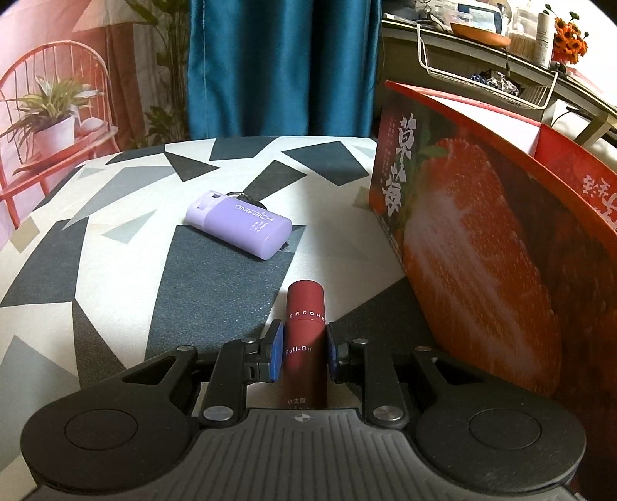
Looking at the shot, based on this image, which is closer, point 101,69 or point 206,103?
point 206,103

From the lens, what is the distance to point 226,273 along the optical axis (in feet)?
0.694

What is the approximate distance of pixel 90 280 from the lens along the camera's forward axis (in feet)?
0.638

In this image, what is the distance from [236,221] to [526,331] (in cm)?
20.3

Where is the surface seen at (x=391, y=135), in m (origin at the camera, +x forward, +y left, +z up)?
(0.216, -0.073, 0.104)

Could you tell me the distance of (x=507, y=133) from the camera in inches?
9.44

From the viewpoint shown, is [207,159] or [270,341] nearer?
[270,341]

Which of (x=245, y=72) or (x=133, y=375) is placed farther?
(x=245, y=72)

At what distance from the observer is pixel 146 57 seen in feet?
2.288

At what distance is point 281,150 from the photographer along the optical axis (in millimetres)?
404

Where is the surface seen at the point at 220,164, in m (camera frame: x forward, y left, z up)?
(0.360, 0.112, 0.127)

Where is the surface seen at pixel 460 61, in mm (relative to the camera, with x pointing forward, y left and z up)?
(528, -402, 508)

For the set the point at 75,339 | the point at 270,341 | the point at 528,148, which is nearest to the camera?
the point at 270,341

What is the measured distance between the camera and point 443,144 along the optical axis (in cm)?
14.5

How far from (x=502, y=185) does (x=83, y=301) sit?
0.280 meters

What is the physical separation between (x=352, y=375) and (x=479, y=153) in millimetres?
116

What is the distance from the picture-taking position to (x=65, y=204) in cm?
28.9

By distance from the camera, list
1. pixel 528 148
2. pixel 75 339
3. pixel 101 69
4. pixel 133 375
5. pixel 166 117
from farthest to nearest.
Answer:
pixel 166 117, pixel 101 69, pixel 528 148, pixel 75 339, pixel 133 375

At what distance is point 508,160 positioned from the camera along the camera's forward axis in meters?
0.094

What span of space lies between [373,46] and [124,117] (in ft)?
2.610

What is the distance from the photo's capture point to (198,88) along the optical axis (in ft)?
1.320

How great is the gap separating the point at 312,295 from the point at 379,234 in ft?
0.411
